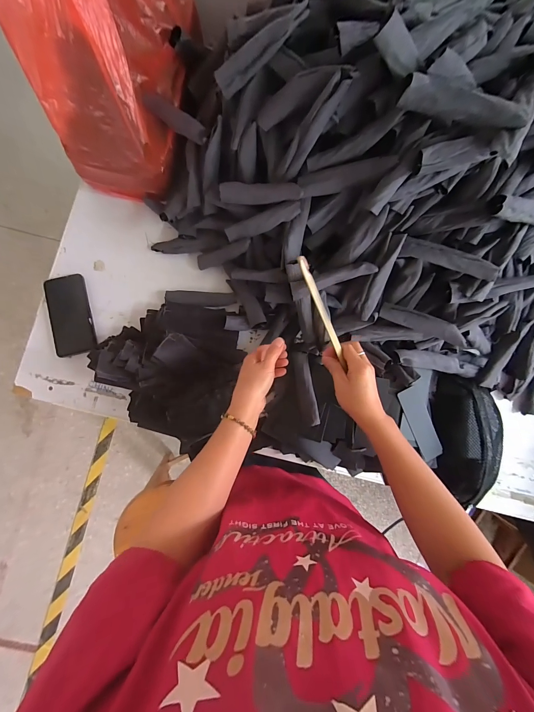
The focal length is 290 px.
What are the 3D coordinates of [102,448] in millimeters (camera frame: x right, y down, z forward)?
(-758, 429, 1325)

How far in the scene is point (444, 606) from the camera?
0.244 metres

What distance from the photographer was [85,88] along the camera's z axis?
453 millimetres

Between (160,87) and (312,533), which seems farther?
(160,87)

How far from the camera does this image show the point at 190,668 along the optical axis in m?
0.188

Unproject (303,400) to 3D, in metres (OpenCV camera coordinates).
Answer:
(0.074, 0.089, 0.582)

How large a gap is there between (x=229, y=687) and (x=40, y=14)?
29.47 inches

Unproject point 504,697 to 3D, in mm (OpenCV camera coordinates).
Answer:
(152, 219, 184)

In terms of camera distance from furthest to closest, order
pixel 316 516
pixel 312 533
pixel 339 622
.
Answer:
pixel 316 516 > pixel 312 533 > pixel 339 622

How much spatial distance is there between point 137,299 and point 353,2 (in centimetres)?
58.0

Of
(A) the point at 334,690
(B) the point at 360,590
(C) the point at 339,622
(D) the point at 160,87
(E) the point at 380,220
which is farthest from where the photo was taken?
(D) the point at 160,87

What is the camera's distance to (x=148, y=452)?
4.411 feet

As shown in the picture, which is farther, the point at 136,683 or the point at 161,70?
the point at 161,70

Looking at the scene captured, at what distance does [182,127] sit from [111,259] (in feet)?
0.969

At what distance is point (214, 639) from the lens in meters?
0.204

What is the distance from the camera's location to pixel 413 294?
0.529m

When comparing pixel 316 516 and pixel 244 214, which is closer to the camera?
pixel 316 516

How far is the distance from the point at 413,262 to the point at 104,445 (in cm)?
142.8

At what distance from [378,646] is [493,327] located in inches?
23.74

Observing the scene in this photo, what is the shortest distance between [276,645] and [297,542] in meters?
0.106

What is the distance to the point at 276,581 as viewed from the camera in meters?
0.246

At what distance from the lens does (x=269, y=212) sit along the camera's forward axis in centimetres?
49.5

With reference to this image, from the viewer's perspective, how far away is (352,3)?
38.7cm
